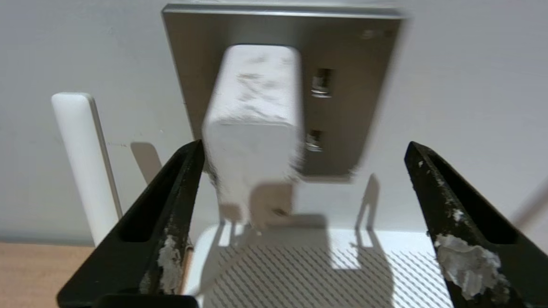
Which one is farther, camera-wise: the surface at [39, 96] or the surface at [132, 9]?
The surface at [39, 96].
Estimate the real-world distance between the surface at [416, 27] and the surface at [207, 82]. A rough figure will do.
4 inches.
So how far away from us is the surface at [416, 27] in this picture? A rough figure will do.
5 inches.
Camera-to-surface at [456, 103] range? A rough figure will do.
6 inches.
